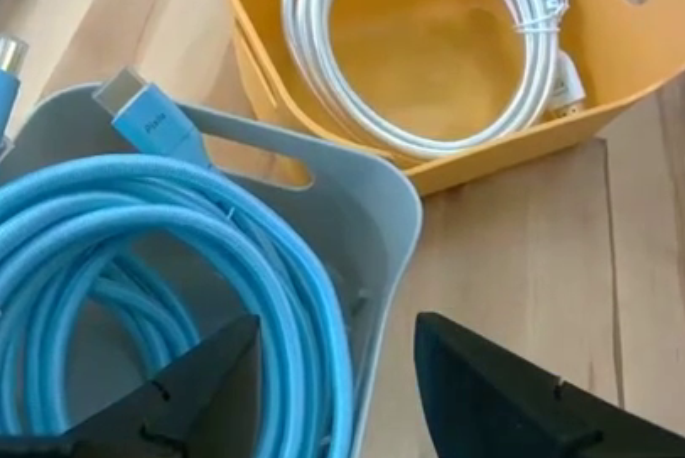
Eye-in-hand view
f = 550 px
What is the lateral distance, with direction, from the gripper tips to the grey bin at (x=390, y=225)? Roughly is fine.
right by 0.03m
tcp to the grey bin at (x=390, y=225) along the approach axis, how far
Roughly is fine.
about 0.09m
